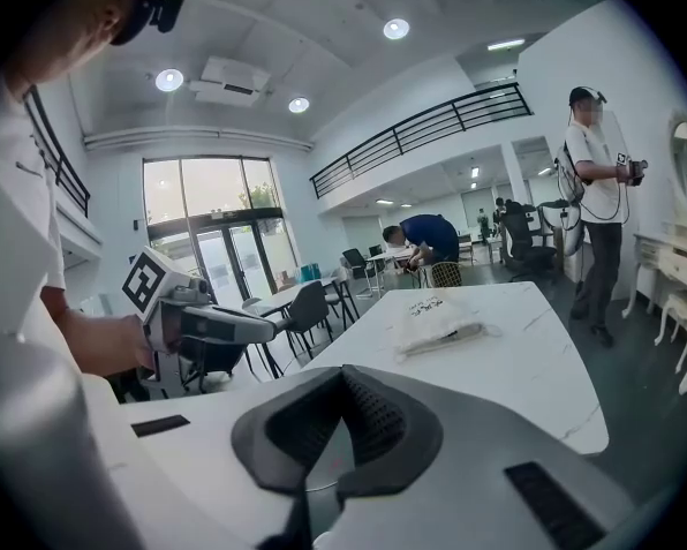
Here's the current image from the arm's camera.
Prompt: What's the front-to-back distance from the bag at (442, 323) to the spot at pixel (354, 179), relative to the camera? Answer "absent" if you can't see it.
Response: 425 centimeters

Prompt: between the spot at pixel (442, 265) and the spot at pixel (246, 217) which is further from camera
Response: the spot at pixel (246, 217)

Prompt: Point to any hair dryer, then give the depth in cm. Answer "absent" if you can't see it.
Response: absent

